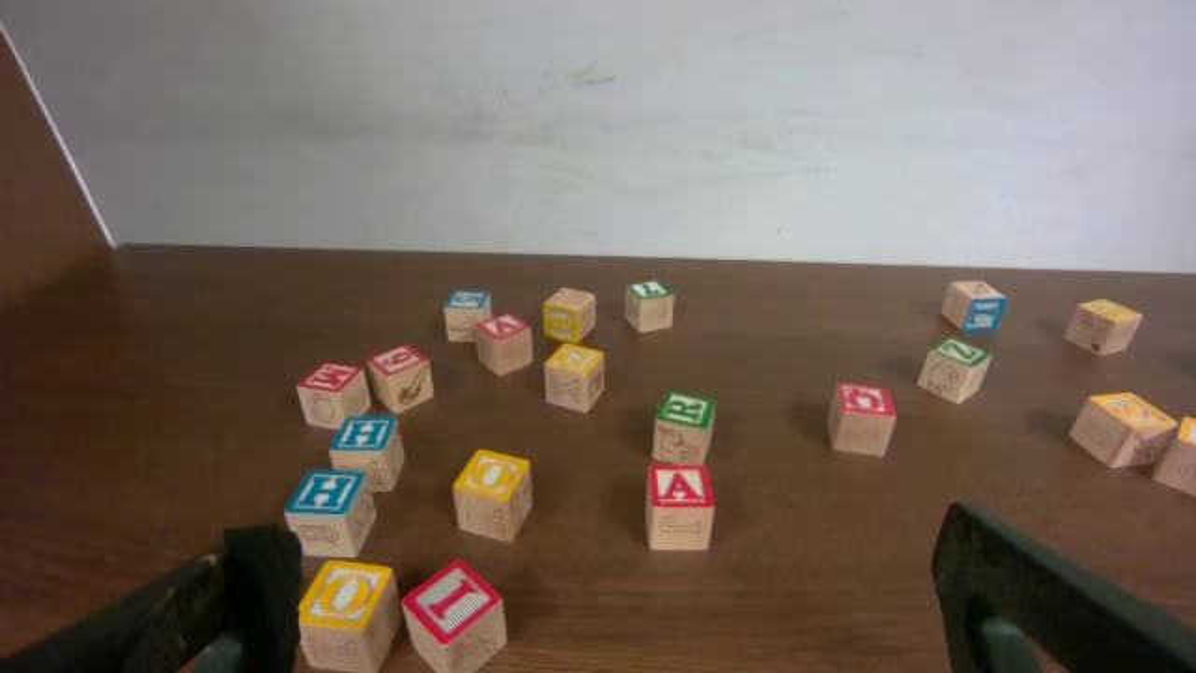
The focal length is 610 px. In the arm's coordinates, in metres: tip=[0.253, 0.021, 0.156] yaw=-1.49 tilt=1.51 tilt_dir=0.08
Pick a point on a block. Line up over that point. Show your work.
Block: pixel (350, 615)
Spot straight below the gripper: below the image
Error right in the image: about -0.094 m
Error up in the image: about 0.085 m
Image right, in the arm's axes = (cos(yaw), sin(yaw)) = (cos(-1.49), sin(-1.49)) = (0.081, -0.997)
Image up, in the arm's axes = (-sin(yaw), cos(yaw)) = (0.997, 0.081)
Move = error right * image right + error up * image up = -0.094 * (0.081, -0.997) + 0.085 * (0.997, 0.081) = (0.077, 0.101) m
Goal = tip + move = (0.253, 0.021) + (0.077, 0.101) = (0.330, 0.122) m
Length of the move = sqrt(0.077^2 + 0.101^2) = 0.127 m
Already lined up (within 0.02 m)? 0.127 >= 0.02, so no
